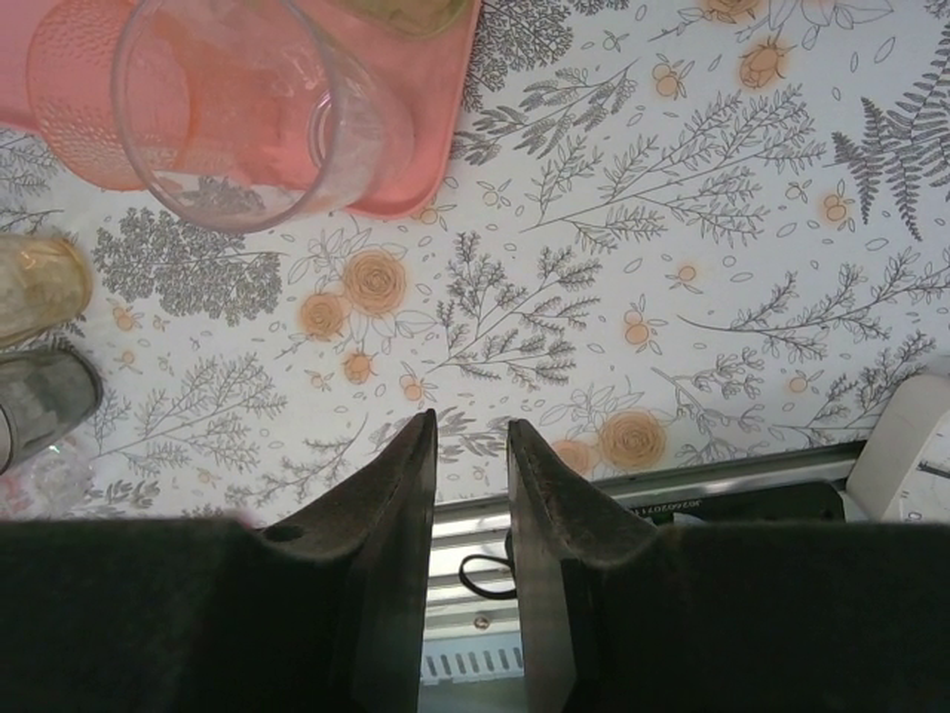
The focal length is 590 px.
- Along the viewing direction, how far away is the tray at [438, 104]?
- 313 mm.
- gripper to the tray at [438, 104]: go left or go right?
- Left.
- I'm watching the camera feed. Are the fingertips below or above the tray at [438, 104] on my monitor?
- Below.
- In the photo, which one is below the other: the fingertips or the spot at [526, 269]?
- The fingertips.
